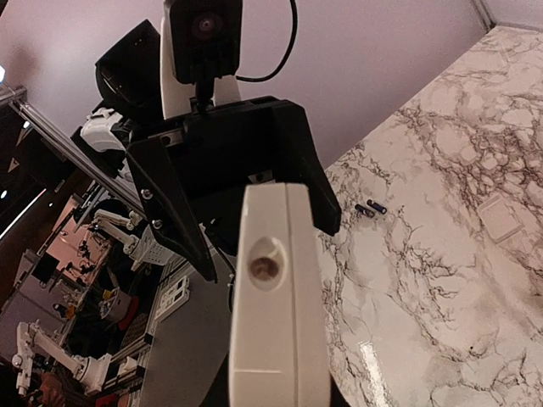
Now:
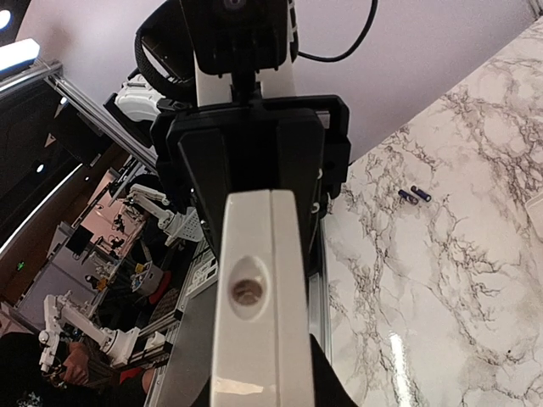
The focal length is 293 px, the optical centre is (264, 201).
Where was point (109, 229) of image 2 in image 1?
[75, 256]
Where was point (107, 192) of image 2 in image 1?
[71, 218]
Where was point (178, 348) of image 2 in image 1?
[151, 371]
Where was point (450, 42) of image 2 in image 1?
[402, 59]
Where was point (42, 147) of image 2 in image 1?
[6, 173]
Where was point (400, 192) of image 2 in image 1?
[357, 206]
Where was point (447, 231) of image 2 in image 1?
[403, 241]
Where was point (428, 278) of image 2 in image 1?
[387, 286]
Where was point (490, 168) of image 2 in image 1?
[443, 177]
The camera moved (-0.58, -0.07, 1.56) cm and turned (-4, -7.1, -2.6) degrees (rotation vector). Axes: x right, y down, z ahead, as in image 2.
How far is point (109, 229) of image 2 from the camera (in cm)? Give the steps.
Match in image 1: (75, 256)
Lens distortion: too large to triangulate
Depth by eye ≈ 351.5 cm
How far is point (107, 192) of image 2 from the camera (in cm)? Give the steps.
Match in image 1: (71, 218)
Lens distortion: too large to triangulate
Depth by eye ≈ 366.0 cm
